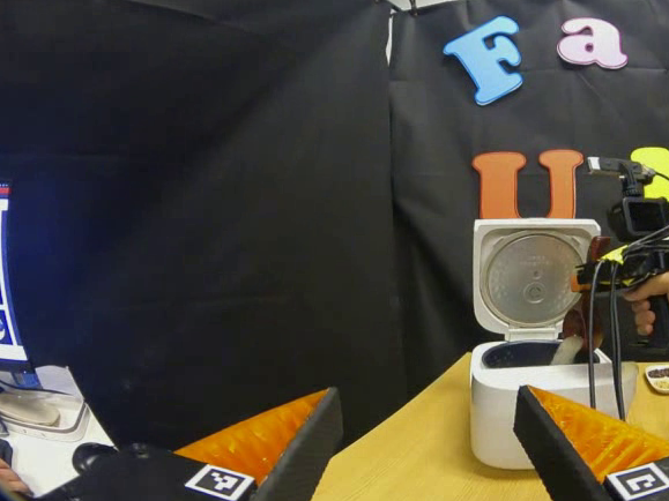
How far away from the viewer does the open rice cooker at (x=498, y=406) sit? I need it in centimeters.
roughly 36.3 centimeters
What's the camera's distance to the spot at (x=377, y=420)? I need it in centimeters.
roughly 101.3 centimeters
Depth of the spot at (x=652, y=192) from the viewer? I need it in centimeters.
roughly 67.8 centimeters
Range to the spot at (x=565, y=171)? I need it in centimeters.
roughly 82.0 centimeters
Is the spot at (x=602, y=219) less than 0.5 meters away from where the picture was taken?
no
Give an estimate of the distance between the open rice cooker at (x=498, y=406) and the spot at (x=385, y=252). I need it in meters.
roughly 0.717 meters
